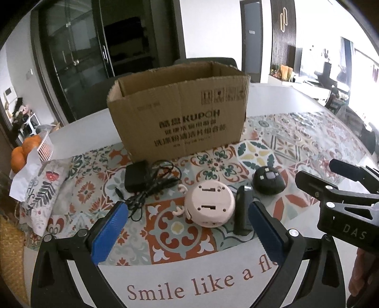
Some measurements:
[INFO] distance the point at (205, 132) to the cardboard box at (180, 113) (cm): 6.6
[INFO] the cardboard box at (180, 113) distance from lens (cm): 21.7
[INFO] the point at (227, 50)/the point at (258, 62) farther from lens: point at (258, 62)
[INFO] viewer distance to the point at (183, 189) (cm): 24.3
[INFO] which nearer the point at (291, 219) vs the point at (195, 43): point at (291, 219)
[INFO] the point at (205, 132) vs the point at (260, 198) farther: point at (205, 132)
